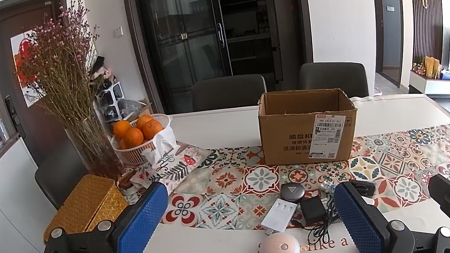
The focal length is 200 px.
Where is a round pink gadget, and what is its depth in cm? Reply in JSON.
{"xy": [281, 250], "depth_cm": 29.8}
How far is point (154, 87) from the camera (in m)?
1.85
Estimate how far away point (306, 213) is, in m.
0.36
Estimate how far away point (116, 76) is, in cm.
172.5
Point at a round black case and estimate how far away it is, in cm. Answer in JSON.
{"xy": [294, 192], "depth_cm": 41.5}
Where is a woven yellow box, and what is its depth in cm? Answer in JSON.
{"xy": [86, 205], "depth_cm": 34.1}
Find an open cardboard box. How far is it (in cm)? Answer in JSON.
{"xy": [307, 126], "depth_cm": 46.0}
